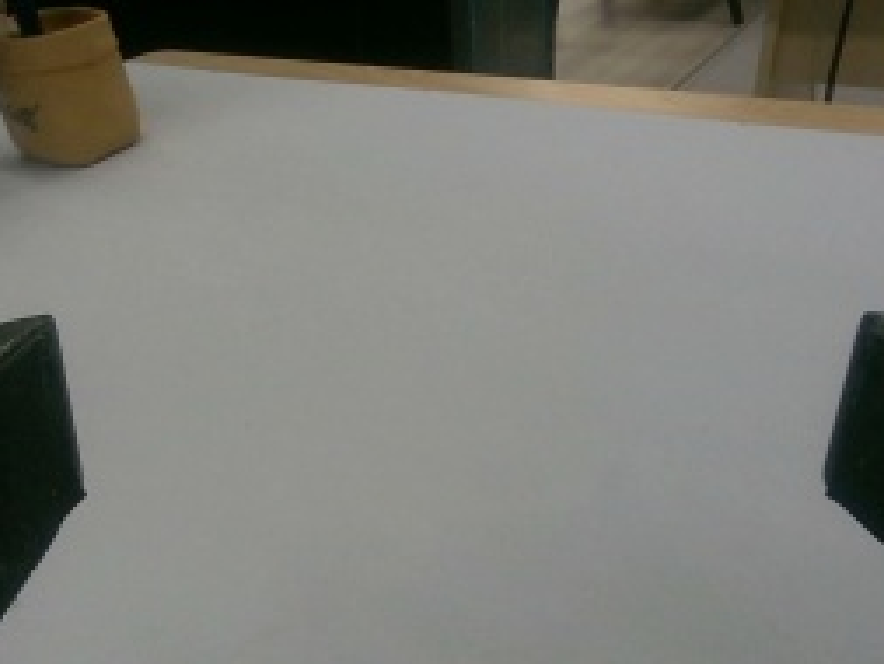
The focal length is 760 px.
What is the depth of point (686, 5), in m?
3.366
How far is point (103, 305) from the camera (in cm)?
32.4
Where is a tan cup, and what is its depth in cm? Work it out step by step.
Position in the image: (68, 99)
Edges: (0, 107), (124, 69)
Apparent span = √((124 - 0)² + (107 - 69)²) = 130 px
Real span ≈ 7.6 cm
Distance from the camera = focal length · real span / apparent span = 760 · 7.6 / 130 = 44.4 cm
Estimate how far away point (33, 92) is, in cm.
43.6
